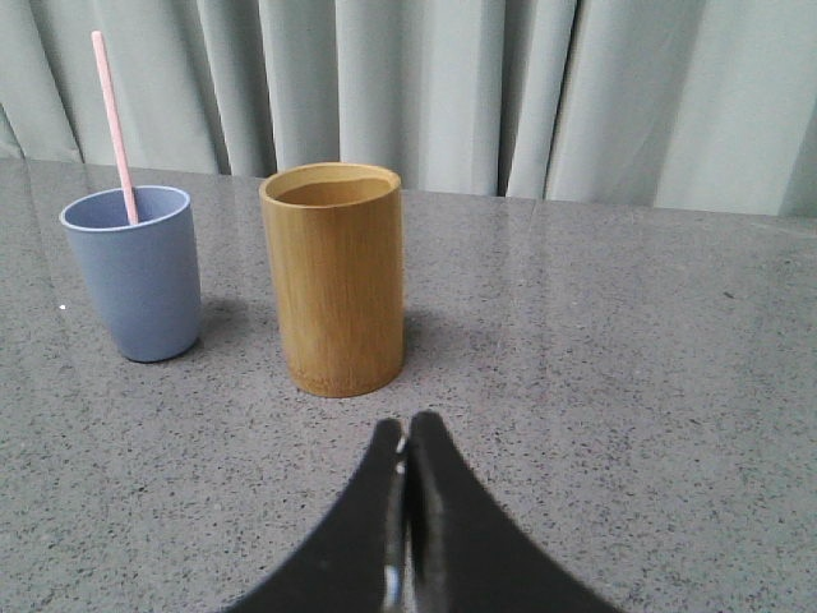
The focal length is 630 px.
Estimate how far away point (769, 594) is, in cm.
27.3
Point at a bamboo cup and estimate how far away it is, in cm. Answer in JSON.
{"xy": [333, 216], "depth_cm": 33.6}
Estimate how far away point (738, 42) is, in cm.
60.1
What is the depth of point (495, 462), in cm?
34.5
